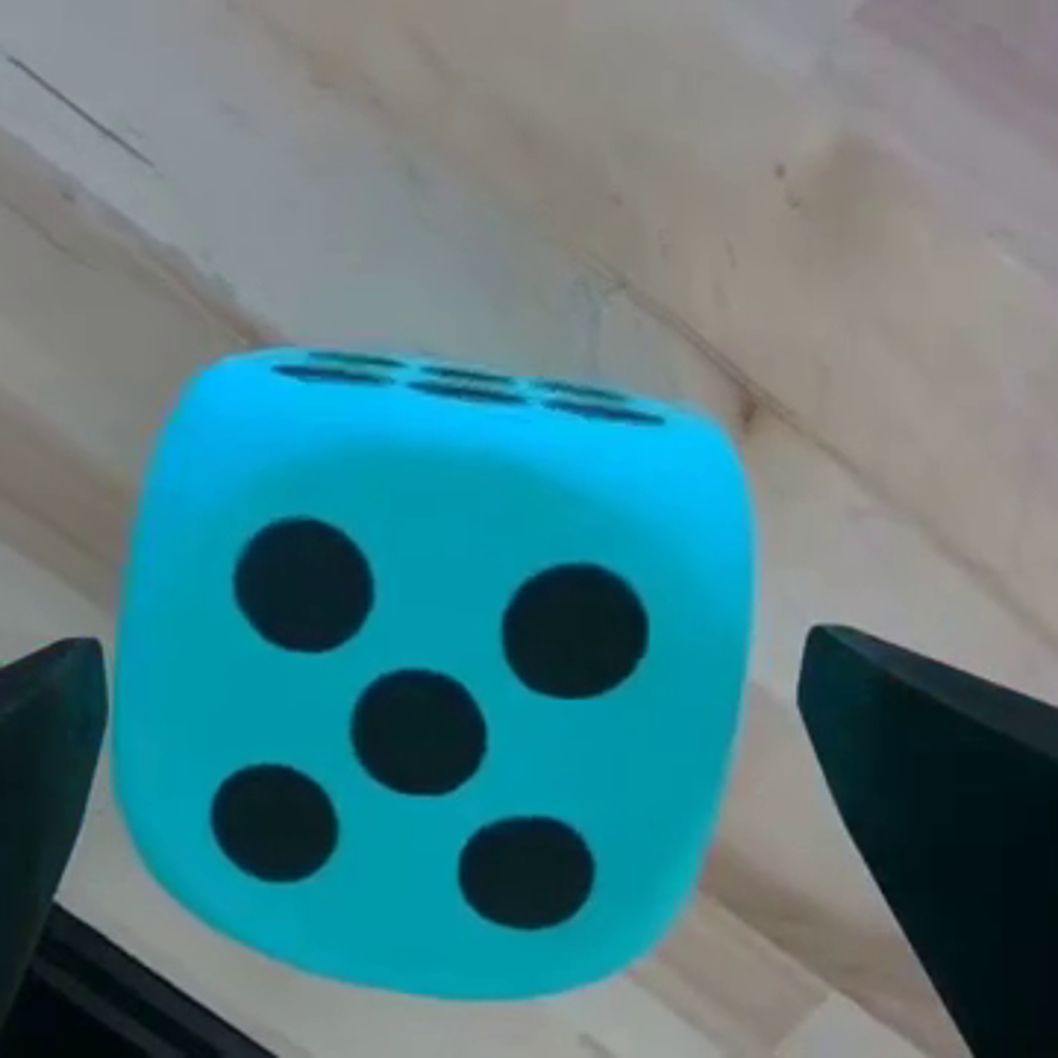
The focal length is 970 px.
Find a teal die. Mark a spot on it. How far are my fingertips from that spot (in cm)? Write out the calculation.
Where the fingertips would meet: at (481, 689), depth ≈ 10.9 cm
Teal die: at (433, 636), depth ≈ 11.4 cm
Forward = object depth - fingertip depth = 11.4 - 10.9 = 0.5 cm
Right of the fingertips ≈ -0.5 cm
Down from the fingertips ≈ -0.5 cm
Straight-line distance = √(forward² + right² + down²) = √(0.5² + (-0.5)² + (-0.5)²) = 0.9 cm
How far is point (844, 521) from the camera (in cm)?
18.5
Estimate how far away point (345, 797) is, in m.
0.119
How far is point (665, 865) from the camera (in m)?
0.118
